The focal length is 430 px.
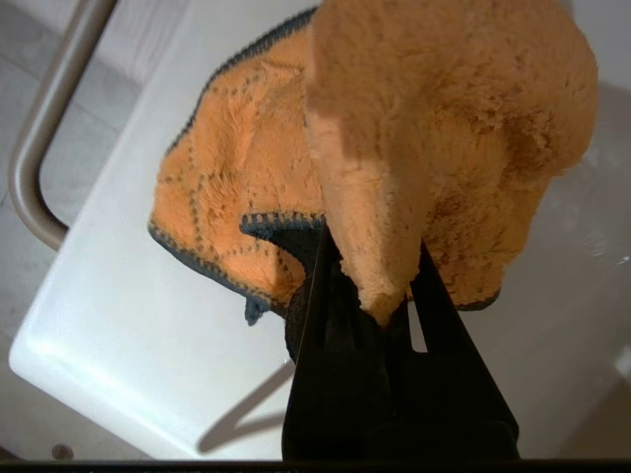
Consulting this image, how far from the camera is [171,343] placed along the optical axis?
18.4 centimetres

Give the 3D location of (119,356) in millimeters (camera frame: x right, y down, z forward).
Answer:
(-85, 52, 187)

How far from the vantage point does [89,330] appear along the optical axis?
0.613 ft

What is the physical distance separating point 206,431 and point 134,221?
98mm

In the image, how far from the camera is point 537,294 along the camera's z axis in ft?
0.597

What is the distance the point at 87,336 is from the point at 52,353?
0.063ft

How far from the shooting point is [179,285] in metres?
0.181

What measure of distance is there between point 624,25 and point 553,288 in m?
0.106

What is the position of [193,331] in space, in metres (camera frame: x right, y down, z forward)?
(-0.052, 0.040, 0.182)

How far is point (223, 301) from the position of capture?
0.589 feet

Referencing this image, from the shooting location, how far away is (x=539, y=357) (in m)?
0.183

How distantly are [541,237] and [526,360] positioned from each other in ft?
0.181

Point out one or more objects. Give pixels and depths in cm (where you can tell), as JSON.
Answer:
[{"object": "towel", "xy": [434, 131]}, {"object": "counter", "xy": [106, 296], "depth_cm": 18.3}]

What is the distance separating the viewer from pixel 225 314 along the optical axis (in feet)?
0.595

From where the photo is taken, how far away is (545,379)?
0.604 feet
